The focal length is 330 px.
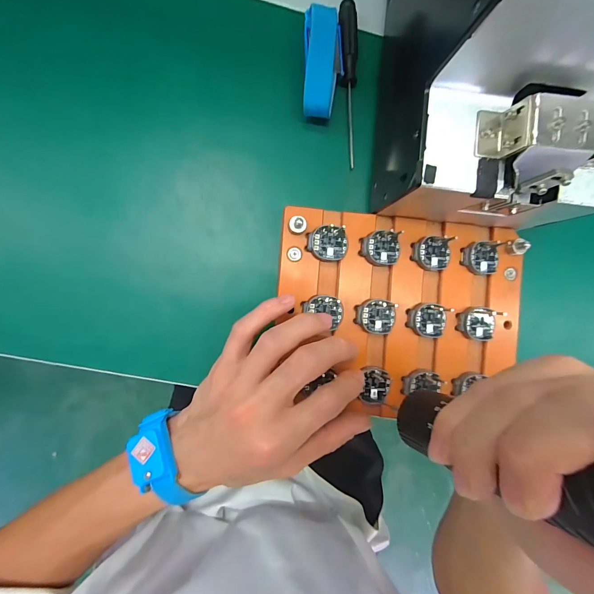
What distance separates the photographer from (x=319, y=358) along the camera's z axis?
182 millimetres

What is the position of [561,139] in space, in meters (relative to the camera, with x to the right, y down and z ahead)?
(0.130, -0.077, 0.163)

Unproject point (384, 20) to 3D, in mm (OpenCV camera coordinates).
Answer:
(66, -208, 246)

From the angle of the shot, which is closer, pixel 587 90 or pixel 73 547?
pixel 587 90

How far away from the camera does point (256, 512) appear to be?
0.32 meters

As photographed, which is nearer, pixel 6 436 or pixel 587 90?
pixel 587 90

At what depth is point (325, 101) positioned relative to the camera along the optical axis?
0.733 feet

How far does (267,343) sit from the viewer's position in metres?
0.18

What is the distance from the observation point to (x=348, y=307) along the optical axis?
23.7cm

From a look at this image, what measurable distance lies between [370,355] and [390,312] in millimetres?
35

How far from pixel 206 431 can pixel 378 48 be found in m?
0.30

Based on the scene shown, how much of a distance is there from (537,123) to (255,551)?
35.2 centimetres

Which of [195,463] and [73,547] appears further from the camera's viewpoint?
[73,547]

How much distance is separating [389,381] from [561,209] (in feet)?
0.54

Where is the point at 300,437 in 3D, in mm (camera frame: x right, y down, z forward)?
(2, 80, 184)

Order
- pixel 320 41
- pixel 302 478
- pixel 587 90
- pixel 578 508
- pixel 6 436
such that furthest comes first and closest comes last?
pixel 6 436 > pixel 302 478 > pixel 320 41 > pixel 587 90 > pixel 578 508

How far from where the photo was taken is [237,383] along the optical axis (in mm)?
191

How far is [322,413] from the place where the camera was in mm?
188

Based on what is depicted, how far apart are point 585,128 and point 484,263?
10.4 centimetres

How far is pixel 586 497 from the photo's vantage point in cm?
10.8

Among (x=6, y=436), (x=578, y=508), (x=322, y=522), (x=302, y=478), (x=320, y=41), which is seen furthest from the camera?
(x=6, y=436)

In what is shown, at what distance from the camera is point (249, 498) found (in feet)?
1.15

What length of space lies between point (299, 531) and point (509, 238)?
0.31m
